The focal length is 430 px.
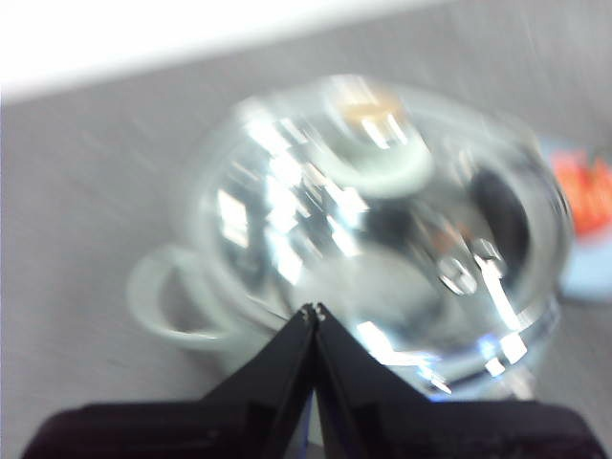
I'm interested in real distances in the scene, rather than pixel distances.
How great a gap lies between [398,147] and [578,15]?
76.2cm

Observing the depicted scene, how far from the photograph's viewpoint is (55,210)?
0.480 meters

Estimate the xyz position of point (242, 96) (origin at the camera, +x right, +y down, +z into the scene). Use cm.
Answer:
(-10.3, -19.6, 63.4)

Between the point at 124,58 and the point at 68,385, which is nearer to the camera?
the point at 68,385

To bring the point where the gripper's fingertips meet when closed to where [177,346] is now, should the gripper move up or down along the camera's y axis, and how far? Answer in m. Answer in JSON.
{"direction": "down", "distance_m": 0.070}

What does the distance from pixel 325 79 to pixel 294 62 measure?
76mm

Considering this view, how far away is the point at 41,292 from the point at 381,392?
16.38 inches

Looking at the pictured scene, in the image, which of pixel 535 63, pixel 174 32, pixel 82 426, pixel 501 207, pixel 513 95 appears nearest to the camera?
pixel 82 426

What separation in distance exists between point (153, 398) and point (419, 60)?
599 mm

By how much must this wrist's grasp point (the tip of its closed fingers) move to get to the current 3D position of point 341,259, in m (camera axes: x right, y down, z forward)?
(0.025, -0.001, 0.245)

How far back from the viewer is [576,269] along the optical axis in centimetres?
39.7

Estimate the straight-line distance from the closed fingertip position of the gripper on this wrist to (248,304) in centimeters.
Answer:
9.8

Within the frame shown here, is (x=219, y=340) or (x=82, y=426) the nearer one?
(x=82, y=426)

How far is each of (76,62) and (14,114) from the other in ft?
0.411

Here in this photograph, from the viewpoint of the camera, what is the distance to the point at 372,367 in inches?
3.57

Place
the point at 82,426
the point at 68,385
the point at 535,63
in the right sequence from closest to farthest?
the point at 82,426 → the point at 68,385 → the point at 535,63

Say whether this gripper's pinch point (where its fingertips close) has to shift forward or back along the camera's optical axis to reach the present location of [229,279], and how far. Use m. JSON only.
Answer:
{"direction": "forward", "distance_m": 0.108}

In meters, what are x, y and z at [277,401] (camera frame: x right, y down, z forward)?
(-0.006, 0.031, 0.079)

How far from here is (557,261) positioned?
0.883 ft

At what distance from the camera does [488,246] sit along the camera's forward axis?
0.318m

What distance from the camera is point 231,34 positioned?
0.765 meters

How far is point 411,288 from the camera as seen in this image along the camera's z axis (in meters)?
0.364

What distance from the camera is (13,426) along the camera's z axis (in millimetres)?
319

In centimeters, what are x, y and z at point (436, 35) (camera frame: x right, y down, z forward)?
(20.8, -32.8, 73.7)

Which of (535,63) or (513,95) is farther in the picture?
(535,63)

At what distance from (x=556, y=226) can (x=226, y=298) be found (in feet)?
0.688

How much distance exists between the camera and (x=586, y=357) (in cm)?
34.6
